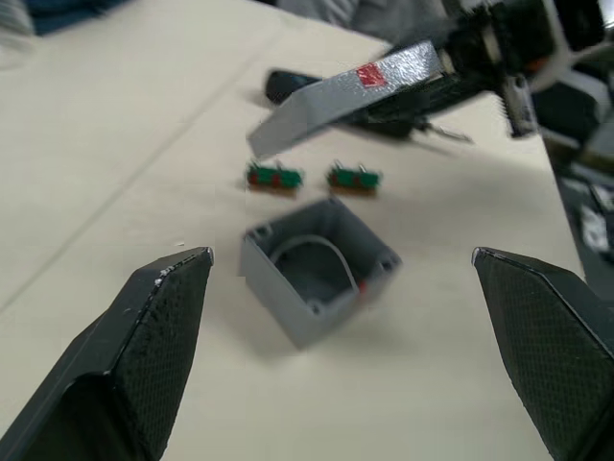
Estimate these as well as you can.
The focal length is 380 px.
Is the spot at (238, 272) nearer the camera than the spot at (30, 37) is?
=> yes
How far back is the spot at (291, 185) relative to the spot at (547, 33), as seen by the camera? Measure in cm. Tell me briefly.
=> The gap is 13.4 cm.
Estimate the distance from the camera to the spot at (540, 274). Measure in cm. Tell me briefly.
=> Approximately 7.4 cm.
